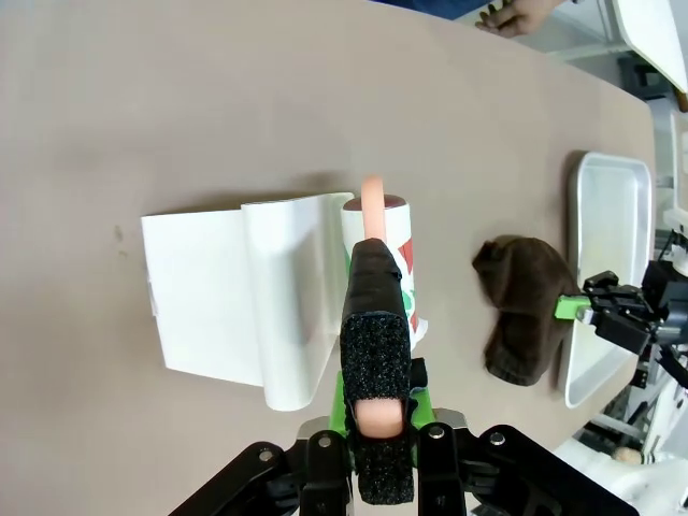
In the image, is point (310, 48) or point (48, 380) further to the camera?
point (310, 48)

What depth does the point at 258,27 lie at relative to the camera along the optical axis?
9.29 inches

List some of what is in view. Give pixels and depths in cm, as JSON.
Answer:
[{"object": "lint roller", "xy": [384, 259], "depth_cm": 14.7}]

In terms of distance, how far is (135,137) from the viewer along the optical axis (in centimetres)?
21.2

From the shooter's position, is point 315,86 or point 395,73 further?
point 395,73

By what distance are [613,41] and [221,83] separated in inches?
45.25

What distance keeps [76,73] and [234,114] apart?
0.113m

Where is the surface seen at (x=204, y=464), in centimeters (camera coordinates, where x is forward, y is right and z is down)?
(26.6, -11.0, 15.9)

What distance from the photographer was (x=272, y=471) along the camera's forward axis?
0.291 feet

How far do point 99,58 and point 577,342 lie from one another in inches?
25.74

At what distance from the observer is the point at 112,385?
0.740ft

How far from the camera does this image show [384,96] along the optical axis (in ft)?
0.957

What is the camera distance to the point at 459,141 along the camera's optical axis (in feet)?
1.104

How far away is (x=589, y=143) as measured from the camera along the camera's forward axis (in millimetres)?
459

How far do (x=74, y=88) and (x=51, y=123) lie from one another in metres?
0.026

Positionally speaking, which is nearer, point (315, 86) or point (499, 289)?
point (315, 86)

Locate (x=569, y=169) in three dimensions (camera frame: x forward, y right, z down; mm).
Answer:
(435, 290, -122)

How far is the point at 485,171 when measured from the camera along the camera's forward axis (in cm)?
35.7
